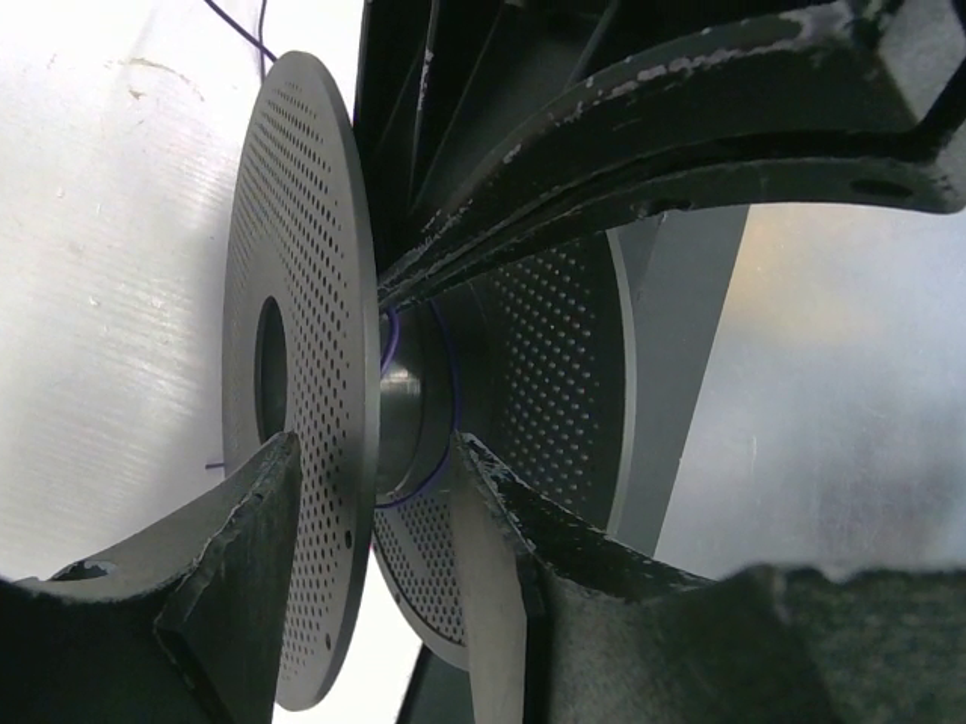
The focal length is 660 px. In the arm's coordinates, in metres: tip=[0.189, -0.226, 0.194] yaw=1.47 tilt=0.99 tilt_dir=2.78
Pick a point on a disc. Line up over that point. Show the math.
Disc: at (299, 325)
Going straight down, the gripper lands at: (249, 431)
Error right in the image: about -0.014 m (measured parallel to the ground, though from here the point appears right of the landing spot)
Error up in the image: about 0.031 m
Image right, in the arm's axes = (cos(yaw), sin(yaw)) = (cos(1.47), sin(1.47)) = (0.101, 0.995)
Image up, in the arm's axes = (-sin(yaw), cos(yaw)) = (-0.995, 0.101)
Move = error right * image right + error up * image up = -0.014 * (0.101, 0.995) + 0.031 * (-0.995, 0.101) = (-0.032, -0.011) m
Target = tip + move = (0.189, -0.226) + (-0.032, -0.011) = (0.157, -0.237) m
Distance to move = sqrt((-0.032)^2 + (-0.011)^2) = 0.034 m
Already lined up (within 0.02 m)? 0.034 >= 0.02, so no
